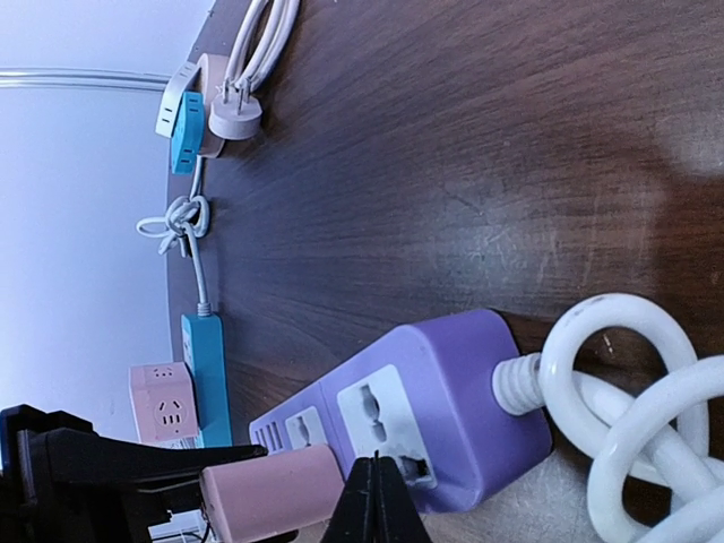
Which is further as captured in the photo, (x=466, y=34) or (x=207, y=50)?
(x=207, y=50)

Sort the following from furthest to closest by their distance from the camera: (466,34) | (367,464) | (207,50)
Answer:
(207,50) → (466,34) → (367,464)

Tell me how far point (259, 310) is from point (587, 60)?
9.21 inches

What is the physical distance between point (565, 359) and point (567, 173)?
4.7 centimetres

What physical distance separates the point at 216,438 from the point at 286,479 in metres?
0.279

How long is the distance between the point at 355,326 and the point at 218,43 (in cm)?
39.8

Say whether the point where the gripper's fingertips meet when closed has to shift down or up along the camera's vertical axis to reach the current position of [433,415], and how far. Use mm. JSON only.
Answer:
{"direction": "up", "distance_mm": 21}

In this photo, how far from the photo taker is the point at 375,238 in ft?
0.490

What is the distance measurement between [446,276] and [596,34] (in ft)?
0.279

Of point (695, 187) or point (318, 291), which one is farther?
point (318, 291)

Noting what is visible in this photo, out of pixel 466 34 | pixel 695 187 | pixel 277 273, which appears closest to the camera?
pixel 695 187

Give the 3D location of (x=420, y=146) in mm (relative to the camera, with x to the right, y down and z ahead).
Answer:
(18, -42, 128)

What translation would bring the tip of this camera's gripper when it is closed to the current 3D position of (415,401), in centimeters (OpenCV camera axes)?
(1.0, -2.3, -0.5)

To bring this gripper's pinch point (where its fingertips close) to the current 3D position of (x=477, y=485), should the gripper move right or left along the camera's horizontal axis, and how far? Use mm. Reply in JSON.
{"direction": "right", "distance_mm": 22}

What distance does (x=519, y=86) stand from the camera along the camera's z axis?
3.70 inches

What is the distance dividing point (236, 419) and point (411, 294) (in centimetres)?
26.0

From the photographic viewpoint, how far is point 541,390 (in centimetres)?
6.9

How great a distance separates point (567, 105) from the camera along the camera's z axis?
0.083 m

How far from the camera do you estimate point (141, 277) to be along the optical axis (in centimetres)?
66.7

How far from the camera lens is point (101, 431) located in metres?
0.598

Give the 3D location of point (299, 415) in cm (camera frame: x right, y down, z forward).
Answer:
(-2.6, 5.7, 14.0)

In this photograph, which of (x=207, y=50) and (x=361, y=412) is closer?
(x=361, y=412)

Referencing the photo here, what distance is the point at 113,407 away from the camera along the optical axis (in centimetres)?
61.9

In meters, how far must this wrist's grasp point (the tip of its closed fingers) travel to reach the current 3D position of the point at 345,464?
0.025

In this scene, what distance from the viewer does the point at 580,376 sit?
2.67 inches

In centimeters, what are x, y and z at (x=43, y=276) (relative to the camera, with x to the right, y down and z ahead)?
(-61.7, 1.4, 54.9)

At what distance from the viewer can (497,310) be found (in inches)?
4.14
